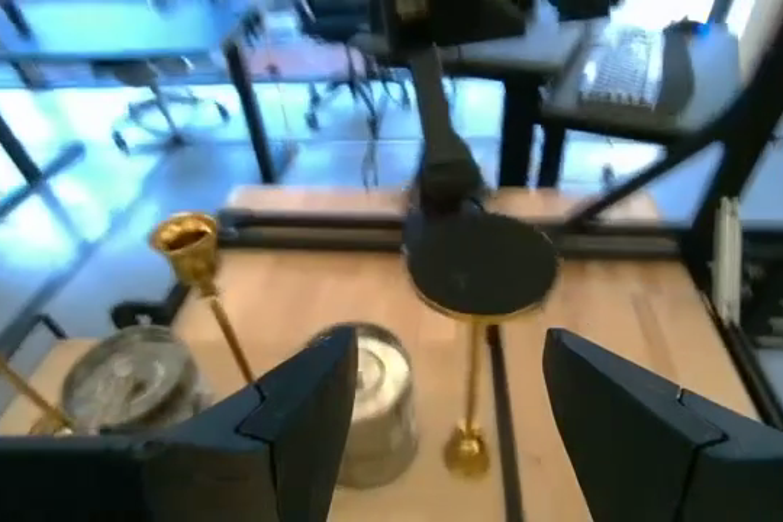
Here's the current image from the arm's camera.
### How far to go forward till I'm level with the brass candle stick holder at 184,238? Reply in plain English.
For the fingertips to be even with the brass candle stick holder at 184,238, the arm must advance 13.2 centimetres.

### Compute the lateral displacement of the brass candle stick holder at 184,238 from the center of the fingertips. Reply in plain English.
The left/right gap between the gripper fingers and the brass candle stick holder at 184,238 measures 12.3 centimetres to the left.

